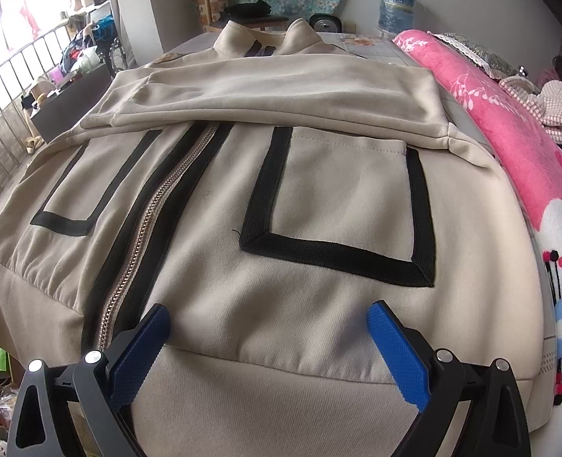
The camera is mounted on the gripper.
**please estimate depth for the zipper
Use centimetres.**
Around 12.9 centimetres.

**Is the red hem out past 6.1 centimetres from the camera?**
The camera can't see the red hem from here.

